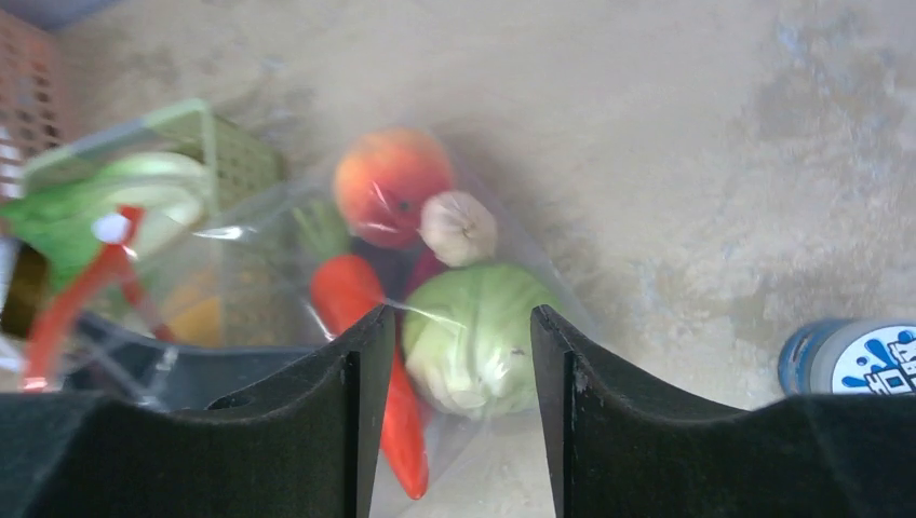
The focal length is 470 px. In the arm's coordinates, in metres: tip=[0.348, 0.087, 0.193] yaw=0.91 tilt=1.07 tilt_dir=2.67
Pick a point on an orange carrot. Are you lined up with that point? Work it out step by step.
Orange carrot: pixel (348, 294)
Spot straight below the gripper: (553, 324)
Error right in the picture: about -0.106 m
Error up in the picture: about 0.018 m
Picture right, in the arm's axes = (cos(yaw), sin(yaw)) = (cos(0.91), sin(0.91)) = (0.614, 0.790)
Picture up, in the arm's axes = (-sin(yaw), cos(yaw)) = (-0.790, 0.614)
Move = error right * picture right + error up * picture up = -0.106 * (0.614, 0.790) + 0.018 * (-0.790, 0.614) = (-0.079, -0.073) m
Target = tip + move = (0.348, 0.087) + (-0.079, -0.073) = (0.269, 0.014) m
Distance to move = sqrt((-0.079)^2 + (-0.073)^2) = 0.108 m
Lined up (within 0.02 m)? 0.108 >= 0.02, so no
